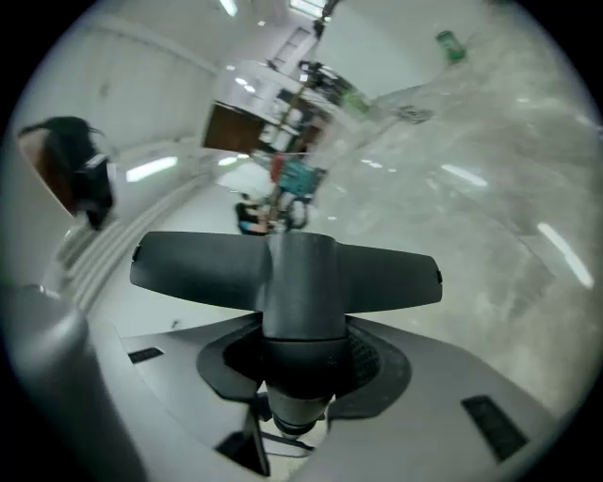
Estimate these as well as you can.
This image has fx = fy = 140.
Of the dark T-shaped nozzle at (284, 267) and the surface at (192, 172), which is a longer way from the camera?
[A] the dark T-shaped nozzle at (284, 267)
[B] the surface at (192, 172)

[B] the surface at (192, 172)

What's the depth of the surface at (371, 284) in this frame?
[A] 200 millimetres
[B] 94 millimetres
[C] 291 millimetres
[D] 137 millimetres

[B] 94 millimetres

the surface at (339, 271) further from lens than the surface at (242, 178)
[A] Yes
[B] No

[B] No

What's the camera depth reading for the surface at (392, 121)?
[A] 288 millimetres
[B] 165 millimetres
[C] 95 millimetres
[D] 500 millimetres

[D] 500 millimetres

